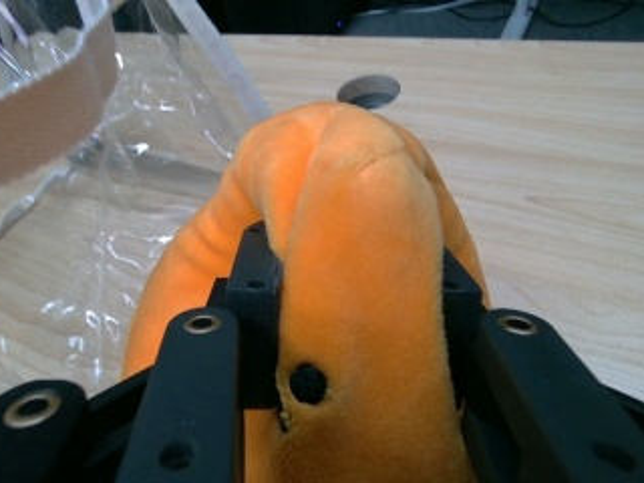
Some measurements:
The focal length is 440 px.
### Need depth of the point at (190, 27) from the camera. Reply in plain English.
Looking through the camera, the point at (190, 27) is about 18.4cm away.

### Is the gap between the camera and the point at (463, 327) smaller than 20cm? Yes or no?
Yes

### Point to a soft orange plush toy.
(347, 250)

